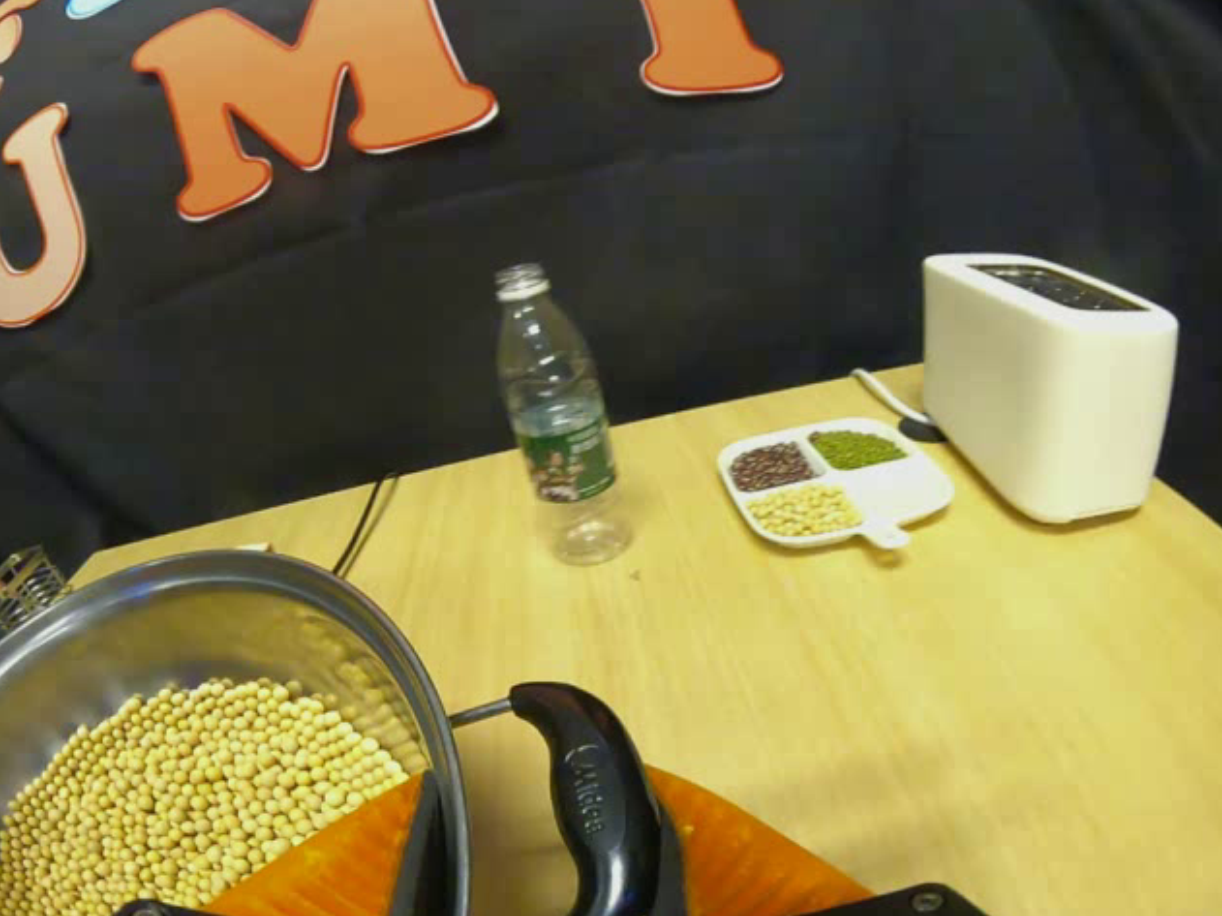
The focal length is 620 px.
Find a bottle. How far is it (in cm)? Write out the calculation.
Pixel: (556, 413)
Edges: (511, 425), (604, 402)
Apparent size = √((604 - 511)² + (425 - 402)²) = 96 px
Actual size ≈ 5.9 cm
Distance = focal length · actual size / apparent size = 620 · 5.9 / 96 = 38.1 cm
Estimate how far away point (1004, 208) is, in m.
0.548
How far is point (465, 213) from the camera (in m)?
0.557
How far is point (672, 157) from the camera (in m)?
0.533
